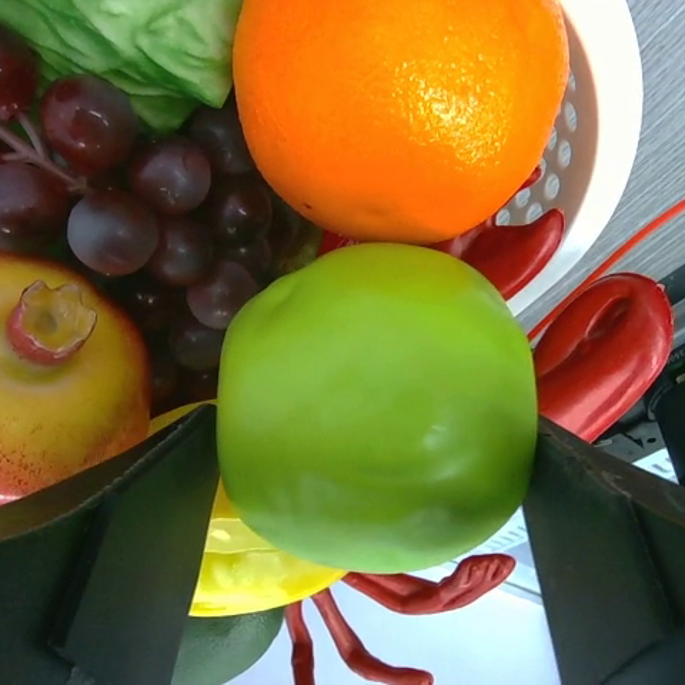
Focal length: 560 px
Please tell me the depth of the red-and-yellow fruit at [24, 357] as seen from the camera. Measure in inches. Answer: 5 inches
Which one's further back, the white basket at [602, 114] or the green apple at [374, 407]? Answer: The white basket
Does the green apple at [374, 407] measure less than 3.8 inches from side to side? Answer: Yes
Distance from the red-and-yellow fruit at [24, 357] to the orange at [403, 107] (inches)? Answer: 4 inches
